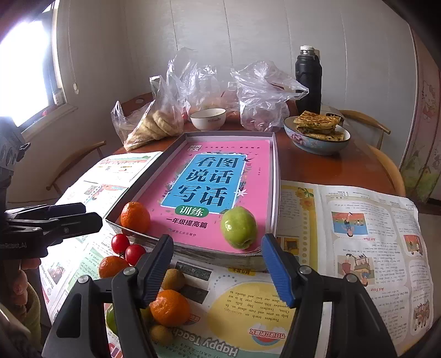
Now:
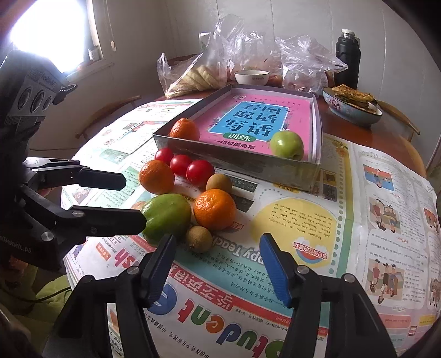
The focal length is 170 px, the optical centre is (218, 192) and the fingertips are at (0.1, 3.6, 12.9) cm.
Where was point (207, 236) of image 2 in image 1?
[167, 334]
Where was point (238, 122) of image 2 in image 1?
[190, 189]
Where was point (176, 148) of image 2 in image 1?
[129, 234]
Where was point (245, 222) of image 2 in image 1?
[201, 314]
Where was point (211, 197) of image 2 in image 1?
[164, 300]
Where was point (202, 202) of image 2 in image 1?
[156, 307]
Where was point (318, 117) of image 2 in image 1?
[278, 166]
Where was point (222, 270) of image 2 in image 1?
[186, 356]
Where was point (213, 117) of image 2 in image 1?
[166, 182]
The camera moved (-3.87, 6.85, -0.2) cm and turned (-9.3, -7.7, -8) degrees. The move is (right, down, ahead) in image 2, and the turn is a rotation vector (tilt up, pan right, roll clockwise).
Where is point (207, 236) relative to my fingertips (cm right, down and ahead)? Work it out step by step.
Match in image 1: (167, 334)
Lens distortion: too large to triangulate
Depth ≈ 13.5 cm
Right of the camera ≈ -1.0 cm
Down from the camera ≈ 3.6 cm
From the fingertips = (right, down, depth) - fingertips = (-1.0, 3.6, 13.5) - (0.1, 3.6, 12.9) = (-1.1, 0.0, 0.6) cm
Would closing now pinch that exact spot? maybe
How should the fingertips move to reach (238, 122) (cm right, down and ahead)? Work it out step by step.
Match in image 1: (190, 189)
Lens distortion: too large to triangulate
Depth ≈ 28.1 cm
Right of the camera ≈ 3.4 cm
Down from the camera ≈ -12.3 cm
From the fingertips = (right, down, depth) - fingertips = (3.4, -12.3, 28.1) - (0.1, 3.6, 12.9) = (3.3, -15.9, 15.2) cm
Would closing now pinch that exact spot? no
